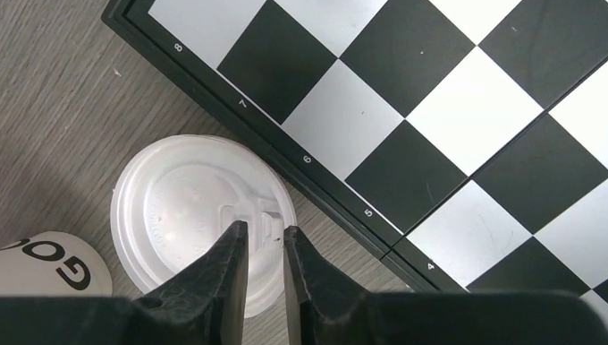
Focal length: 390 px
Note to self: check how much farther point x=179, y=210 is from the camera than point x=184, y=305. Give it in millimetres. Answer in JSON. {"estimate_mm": 106}
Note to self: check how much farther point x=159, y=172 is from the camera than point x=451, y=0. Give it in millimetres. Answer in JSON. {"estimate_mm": 27}
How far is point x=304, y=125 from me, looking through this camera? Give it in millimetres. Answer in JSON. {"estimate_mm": 162}
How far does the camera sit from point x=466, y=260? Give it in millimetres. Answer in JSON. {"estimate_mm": 172}
